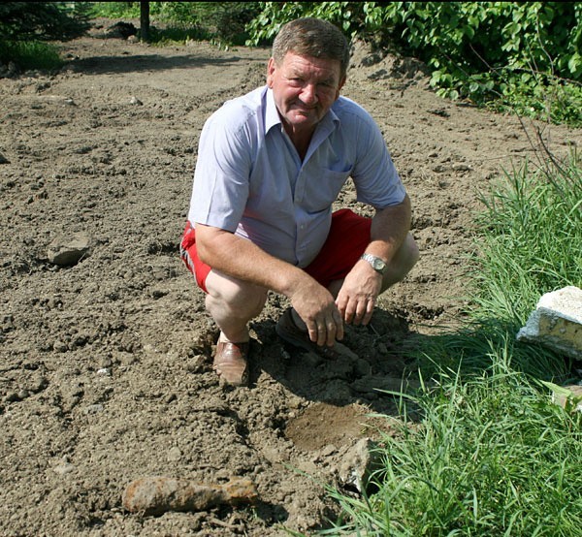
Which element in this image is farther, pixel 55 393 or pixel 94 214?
pixel 94 214

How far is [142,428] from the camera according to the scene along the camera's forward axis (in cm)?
306

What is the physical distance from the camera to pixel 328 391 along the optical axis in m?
3.42

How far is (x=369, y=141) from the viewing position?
3.38m

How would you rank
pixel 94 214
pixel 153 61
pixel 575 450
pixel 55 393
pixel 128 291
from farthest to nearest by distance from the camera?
pixel 153 61 > pixel 94 214 > pixel 128 291 > pixel 55 393 > pixel 575 450

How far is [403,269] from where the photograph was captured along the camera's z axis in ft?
12.0

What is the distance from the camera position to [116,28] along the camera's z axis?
14.2 m

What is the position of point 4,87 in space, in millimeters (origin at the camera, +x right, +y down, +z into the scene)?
(-3059, -1930, 8062)

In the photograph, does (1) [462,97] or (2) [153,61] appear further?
(2) [153,61]

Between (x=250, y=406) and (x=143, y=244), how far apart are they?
1.71 metres

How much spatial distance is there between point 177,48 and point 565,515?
11.0 meters

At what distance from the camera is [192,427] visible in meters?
3.07

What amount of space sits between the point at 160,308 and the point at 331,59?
164cm

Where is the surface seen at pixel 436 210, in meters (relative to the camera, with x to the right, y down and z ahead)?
(1.01, -0.40, 5.25)

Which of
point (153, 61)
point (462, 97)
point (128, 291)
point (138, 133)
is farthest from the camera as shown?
point (153, 61)

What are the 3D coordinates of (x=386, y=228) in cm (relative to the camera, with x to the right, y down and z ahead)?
(43, -18, 343)

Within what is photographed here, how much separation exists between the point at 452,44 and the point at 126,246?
16.0 ft

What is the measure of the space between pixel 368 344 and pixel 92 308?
1440 mm

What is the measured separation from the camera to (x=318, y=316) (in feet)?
9.78

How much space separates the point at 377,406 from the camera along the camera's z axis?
10.9 ft

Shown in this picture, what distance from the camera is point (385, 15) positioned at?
26.5ft

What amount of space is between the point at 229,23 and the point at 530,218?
34.5 ft

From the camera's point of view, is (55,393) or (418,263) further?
(418,263)
